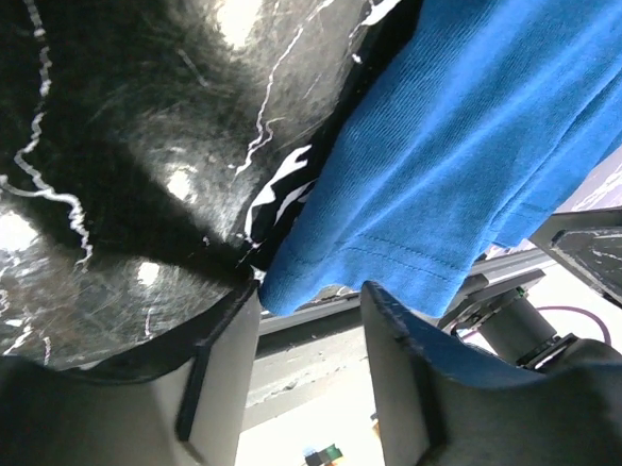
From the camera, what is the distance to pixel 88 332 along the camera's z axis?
4.72 inches

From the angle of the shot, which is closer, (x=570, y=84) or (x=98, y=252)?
(x=98, y=252)

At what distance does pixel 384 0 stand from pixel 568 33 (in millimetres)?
60

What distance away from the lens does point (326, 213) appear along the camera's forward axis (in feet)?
0.387

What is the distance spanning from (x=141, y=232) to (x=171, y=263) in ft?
0.057

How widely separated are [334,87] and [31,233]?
0.073m

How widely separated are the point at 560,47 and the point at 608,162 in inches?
8.86

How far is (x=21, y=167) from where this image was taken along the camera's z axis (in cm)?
7.3

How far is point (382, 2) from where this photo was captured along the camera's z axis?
8.7 centimetres

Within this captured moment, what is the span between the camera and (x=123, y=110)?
0.075 metres

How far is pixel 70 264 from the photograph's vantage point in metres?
0.096

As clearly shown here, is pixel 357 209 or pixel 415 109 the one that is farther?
pixel 357 209

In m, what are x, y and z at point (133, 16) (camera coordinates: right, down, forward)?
(-0.028, -0.034, 0.065)

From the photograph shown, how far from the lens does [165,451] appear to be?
0.063 m

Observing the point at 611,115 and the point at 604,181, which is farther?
the point at 604,181

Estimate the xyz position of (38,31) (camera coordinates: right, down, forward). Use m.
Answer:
(-0.039, -0.029, 0.060)

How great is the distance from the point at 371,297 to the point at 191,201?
62 millimetres

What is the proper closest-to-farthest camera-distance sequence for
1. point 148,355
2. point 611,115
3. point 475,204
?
1. point 148,355
2. point 475,204
3. point 611,115

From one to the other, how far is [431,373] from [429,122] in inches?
2.65

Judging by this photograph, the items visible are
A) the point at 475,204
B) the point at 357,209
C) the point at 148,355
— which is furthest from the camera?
the point at 475,204

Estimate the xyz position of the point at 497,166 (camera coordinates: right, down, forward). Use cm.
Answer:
(6.5, -2.3, 14.4)

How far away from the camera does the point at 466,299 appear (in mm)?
379

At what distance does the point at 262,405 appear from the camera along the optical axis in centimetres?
27.4
